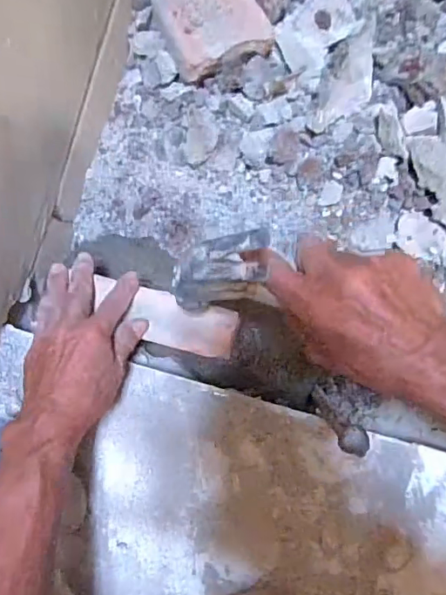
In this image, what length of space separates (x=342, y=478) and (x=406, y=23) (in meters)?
0.460

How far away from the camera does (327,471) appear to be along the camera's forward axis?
0.428 m

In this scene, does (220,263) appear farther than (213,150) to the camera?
No

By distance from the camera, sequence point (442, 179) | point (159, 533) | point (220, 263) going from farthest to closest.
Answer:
1. point (442, 179)
2. point (159, 533)
3. point (220, 263)

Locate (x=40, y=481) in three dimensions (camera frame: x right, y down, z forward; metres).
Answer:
(-0.120, 0.120, 0.305)

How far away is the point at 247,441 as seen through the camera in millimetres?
434

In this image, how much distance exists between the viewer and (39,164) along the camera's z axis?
42.9 centimetres

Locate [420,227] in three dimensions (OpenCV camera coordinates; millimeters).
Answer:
(197, -67, 528)

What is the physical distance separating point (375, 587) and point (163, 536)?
0.634ft

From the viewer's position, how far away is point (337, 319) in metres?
0.308

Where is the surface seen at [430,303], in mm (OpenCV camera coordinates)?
(129, 5, 322)

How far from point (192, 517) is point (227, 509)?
0.034 meters

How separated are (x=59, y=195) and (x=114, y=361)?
0.188 metres

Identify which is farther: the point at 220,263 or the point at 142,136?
the point at 142,136

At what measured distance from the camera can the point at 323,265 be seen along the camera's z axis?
315mm

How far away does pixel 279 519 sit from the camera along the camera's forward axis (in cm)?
42.7

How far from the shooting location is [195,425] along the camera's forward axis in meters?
0.438

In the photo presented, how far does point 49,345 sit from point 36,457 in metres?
0.095

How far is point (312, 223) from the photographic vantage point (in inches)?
21.59

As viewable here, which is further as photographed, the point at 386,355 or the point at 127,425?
the point at 127,425

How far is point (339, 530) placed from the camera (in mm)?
425

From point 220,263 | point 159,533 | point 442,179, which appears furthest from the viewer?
point 442,179

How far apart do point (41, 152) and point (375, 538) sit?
1.443 feet
